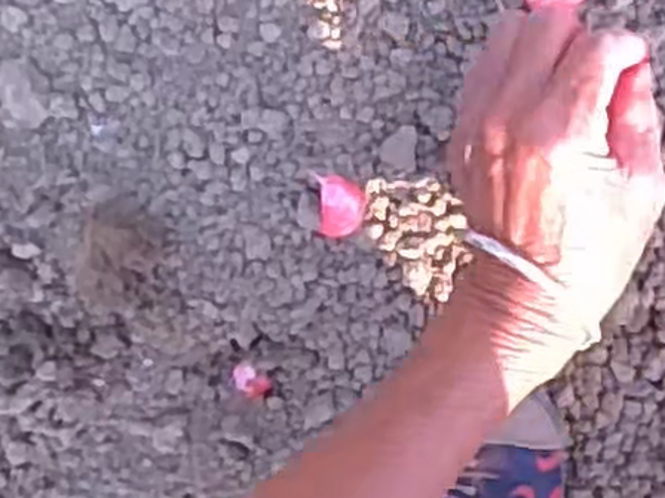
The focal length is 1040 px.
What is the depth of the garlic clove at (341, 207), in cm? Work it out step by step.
Opposite edges: (336, 174), (336, 239)
Physical size ~ 2.9 cm
Apparent size = 239 - 174 = 65 px
Depth = focal length * physical size / apparent size = 1040 * 2.9 / 65 = 46.4 cm
